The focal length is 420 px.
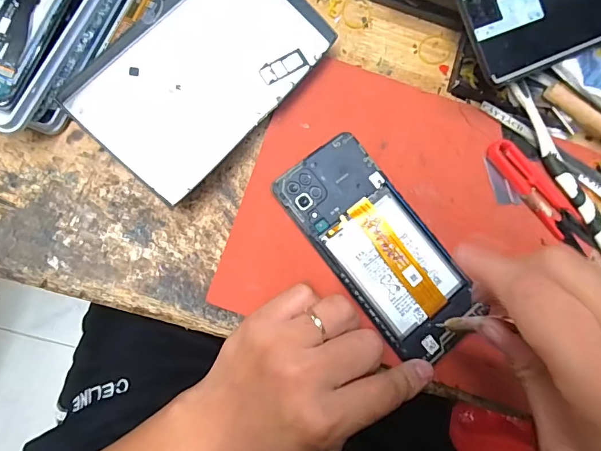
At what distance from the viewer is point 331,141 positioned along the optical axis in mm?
306

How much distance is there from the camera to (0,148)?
27.2 cm

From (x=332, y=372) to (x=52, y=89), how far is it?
250 mm

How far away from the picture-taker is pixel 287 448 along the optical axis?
0.798 feet

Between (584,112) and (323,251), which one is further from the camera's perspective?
(584,112)

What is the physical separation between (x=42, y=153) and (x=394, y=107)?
260 mm

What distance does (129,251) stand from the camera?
0.924 feet

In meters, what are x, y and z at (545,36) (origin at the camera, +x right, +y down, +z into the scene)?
(0.174, -0.136, 0.313)

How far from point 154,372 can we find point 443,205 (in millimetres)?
335

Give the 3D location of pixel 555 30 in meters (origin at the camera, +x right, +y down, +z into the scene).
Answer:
(0.182, -0.142, 0.316)

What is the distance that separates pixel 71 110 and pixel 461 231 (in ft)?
0.921

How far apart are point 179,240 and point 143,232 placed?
2.5cm

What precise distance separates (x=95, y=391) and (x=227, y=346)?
0.820 ft

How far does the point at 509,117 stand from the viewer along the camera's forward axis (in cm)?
33.8

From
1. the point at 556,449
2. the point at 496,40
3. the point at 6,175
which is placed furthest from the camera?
the point at 496,40

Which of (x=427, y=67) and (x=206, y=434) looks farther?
(x=427, y=67)

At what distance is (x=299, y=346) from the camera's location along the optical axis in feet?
0.821

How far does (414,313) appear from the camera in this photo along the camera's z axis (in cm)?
29.9

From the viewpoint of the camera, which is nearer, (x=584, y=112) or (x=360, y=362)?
(x=360, y=362)

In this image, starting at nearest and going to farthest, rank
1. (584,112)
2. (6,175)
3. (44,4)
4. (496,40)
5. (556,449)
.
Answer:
(556,449) < (44,4) < (6,175) < (496,40) < (584,112)

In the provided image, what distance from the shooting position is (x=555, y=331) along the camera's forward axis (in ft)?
0.599

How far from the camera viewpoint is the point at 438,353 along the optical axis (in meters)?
0.298

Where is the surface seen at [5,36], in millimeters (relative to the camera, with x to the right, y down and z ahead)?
(-182, -116, 236)
